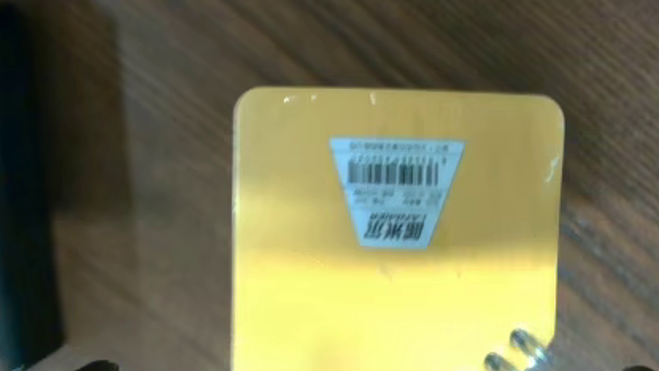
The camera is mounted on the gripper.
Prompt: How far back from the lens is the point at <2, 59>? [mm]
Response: Approximately 132 millimeters

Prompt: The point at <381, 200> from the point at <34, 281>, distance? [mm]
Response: Approximately 90 millimeters

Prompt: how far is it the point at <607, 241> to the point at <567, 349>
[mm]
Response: Approximately 31 millimeters

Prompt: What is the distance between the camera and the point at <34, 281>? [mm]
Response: Approximately 135 millimeters

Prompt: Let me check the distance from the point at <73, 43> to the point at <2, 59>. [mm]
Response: Approximately 17 millimeters

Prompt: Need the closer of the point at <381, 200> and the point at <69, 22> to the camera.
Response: The point at <381, 200>

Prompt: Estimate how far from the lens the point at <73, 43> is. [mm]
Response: Approximately 141 millimeters

